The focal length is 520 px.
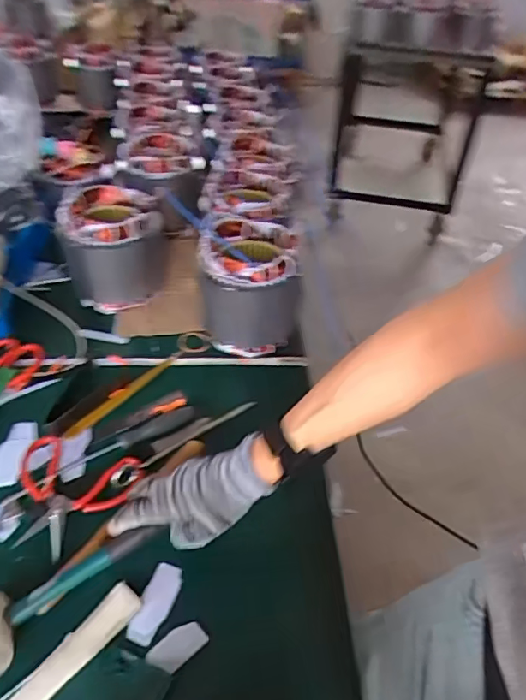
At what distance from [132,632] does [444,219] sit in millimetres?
2497

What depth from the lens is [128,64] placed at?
4.482 feet

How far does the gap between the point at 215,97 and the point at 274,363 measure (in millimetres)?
835

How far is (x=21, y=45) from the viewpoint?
131.9 centimetres

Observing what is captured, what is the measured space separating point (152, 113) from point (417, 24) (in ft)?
5.388

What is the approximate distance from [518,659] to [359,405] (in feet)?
0.712

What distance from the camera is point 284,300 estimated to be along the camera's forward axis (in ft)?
2.470

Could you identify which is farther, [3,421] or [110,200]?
[110,200]

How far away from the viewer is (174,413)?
0.695 meters

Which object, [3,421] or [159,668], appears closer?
[159,668]

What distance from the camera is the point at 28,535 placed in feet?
1.886

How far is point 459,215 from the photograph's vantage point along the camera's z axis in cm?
266.3

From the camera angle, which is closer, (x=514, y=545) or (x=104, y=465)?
(x=514, y=545)

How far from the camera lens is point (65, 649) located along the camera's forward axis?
484mm

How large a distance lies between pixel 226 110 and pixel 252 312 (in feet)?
2.255

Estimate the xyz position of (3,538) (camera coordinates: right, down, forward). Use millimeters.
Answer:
(-286, 209, 576)

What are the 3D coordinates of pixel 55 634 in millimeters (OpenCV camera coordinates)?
(-206, 282, 517)

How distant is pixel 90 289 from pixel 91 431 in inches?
12.08

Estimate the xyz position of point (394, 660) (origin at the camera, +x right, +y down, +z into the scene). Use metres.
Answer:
(0.123, 0.291, 0.489)

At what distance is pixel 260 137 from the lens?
1.084 m

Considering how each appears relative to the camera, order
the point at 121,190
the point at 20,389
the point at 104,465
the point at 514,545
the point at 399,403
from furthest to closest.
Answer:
the point at 121,190
the point at 20,389
the point at 104,465
the point at 399,403
the point at 514,545

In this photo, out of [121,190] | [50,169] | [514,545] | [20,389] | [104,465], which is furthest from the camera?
[50,169]

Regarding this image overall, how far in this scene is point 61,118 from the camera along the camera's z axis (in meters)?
1.255
